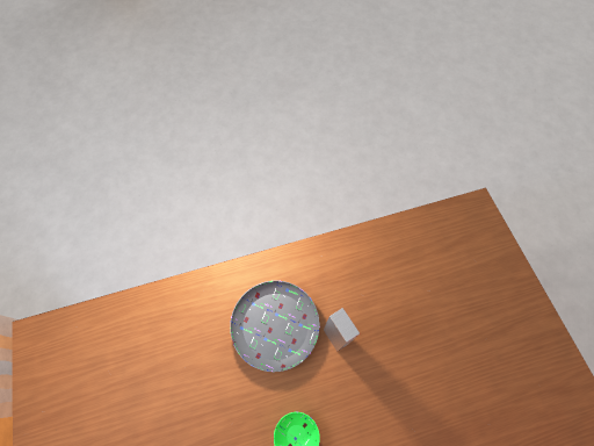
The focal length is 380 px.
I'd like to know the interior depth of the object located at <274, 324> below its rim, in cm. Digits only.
3.1
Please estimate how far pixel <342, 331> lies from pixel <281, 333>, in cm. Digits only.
25.9
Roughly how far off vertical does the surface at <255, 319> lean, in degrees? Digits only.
90
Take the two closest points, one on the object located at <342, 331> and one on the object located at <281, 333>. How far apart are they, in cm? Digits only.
1.3
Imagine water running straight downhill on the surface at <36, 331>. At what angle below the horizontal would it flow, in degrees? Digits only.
0
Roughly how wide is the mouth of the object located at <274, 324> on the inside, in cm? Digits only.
24.2
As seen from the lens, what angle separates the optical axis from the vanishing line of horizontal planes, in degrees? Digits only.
66
